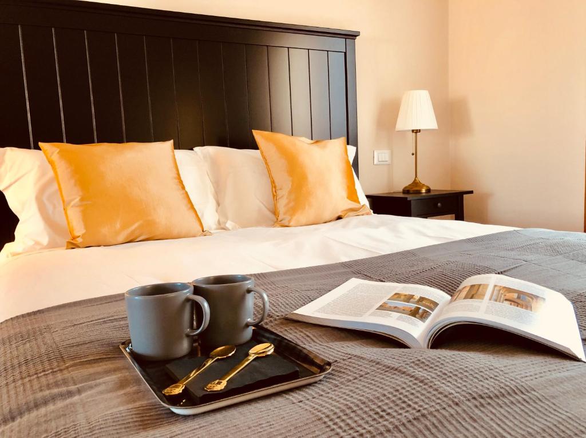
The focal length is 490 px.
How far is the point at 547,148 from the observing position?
9.50ft

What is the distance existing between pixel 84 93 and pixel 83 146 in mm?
509

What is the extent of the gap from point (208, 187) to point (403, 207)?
3.96ft

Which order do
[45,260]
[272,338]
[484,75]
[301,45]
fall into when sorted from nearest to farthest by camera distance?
[272,338], [45,260], [301,45], [484,75]

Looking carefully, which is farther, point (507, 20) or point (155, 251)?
point (507, 20)

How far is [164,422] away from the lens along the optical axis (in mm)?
502

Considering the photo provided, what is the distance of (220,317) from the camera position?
26.6 inches

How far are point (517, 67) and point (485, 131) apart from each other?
0.44 m

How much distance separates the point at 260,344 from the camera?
67cm

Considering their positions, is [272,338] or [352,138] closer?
[272,338]

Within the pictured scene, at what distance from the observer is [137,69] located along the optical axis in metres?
2.24

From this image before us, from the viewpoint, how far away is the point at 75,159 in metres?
1.66

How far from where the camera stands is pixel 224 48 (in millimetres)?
2447

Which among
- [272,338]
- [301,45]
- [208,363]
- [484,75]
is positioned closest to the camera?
[208,363]

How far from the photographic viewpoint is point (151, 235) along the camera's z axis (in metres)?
1.69

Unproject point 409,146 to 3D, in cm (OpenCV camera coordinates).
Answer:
(78, -49, 330)

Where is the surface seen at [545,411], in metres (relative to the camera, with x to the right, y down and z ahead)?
(0.26, 0.20, 0.50)

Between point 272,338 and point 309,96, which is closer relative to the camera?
point 272,338

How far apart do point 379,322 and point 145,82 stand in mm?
1893

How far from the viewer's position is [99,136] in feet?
7.12

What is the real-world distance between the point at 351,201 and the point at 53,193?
3.94 ft

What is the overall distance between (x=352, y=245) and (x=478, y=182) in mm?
2160

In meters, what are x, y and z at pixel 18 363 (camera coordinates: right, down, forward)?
(-0.38, 0.20, 0.68)
